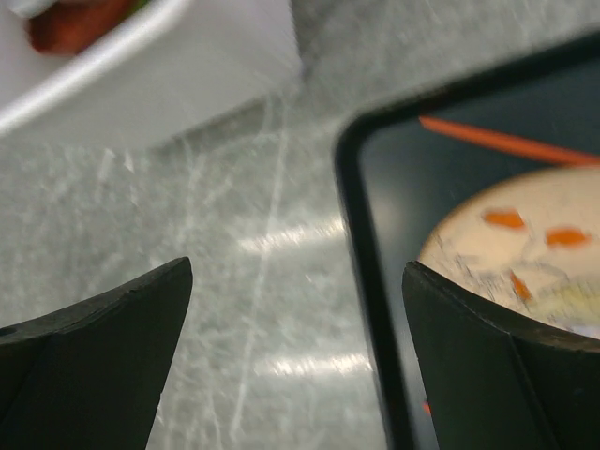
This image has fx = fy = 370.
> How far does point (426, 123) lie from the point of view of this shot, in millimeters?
Depth: 289 millimeters.
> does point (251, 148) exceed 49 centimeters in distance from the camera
No.
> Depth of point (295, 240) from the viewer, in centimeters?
I'd say 34.1 centimeters.
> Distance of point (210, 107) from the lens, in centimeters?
That's 32.7 centimeters.
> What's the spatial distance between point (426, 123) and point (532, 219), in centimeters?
roughly 10.5 centimeters
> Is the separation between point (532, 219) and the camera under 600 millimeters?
Yes.
